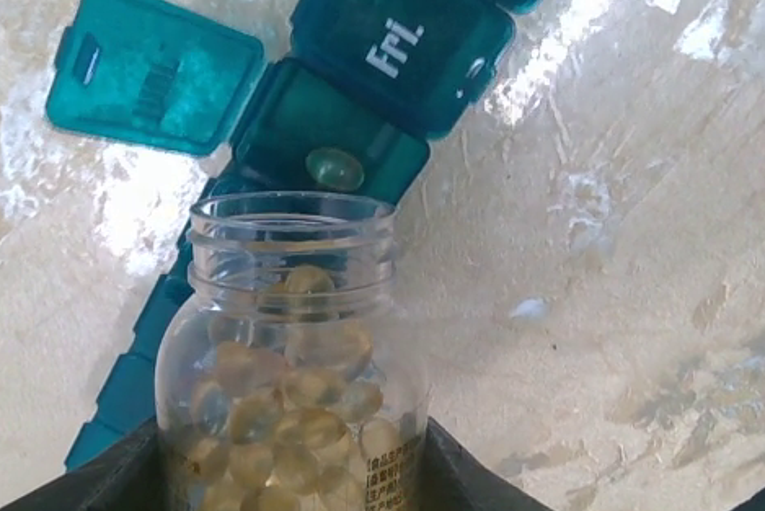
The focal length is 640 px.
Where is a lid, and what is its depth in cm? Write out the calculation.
Location: (152, 75)
Opposite edges: (126, 141), (180, 8)
Apparent size = sqrt((180 - 126)^2 + (141 - 8)^2) = 144 px
Real size ≈ 2.7 cm
Depth = focal length * real size / apparent size = 640 * 2.7 / 144 = 12.0 cm
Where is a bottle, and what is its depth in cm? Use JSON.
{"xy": [291, 382], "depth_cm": 10.4}
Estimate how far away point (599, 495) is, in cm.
21.4
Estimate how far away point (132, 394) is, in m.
0.18
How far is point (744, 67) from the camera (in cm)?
14.4
